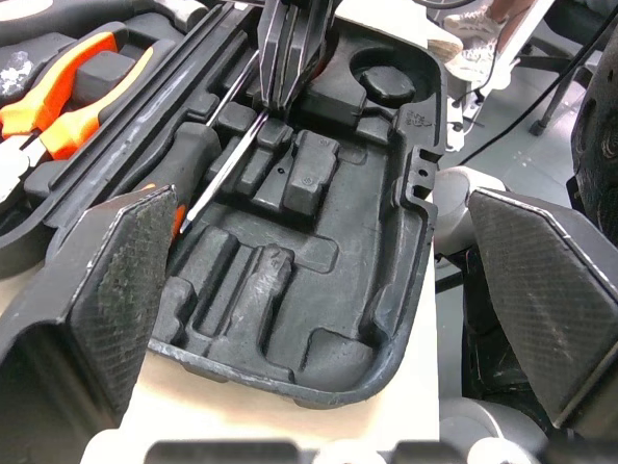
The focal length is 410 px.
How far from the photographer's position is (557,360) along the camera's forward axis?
0.07 meters

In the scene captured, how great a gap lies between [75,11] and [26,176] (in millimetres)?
114

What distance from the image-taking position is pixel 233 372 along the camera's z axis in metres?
0.14

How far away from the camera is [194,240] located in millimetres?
185

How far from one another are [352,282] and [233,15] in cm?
18.3

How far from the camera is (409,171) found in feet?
0.68

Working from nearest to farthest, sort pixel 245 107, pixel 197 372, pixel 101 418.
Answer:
pixel 101 418 → pixel 197 372 → pixel 245 107

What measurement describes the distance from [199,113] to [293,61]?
0.06 meters

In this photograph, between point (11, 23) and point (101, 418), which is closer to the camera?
point (101, 418)

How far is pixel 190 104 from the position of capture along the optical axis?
21.3 centimetres

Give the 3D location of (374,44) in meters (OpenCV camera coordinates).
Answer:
(0.044, -0.128, 0.277)

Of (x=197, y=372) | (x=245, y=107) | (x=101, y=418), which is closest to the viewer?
(x=101, y=418)

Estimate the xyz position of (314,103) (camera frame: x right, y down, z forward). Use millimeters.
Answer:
(3, -76, 241)

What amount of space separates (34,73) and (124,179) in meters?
0.09

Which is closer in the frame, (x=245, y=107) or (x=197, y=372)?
(x=197, y=372)

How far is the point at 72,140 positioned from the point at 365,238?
5.92 inches

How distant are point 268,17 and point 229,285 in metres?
0.15

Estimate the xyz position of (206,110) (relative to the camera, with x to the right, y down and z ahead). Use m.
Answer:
(-0.054, -0.063, 0.212)

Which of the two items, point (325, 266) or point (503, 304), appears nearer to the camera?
point (503, 304)

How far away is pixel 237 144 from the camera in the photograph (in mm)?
212

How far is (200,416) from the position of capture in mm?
154

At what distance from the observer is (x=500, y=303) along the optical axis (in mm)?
86

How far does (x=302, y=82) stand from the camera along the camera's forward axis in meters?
0.23
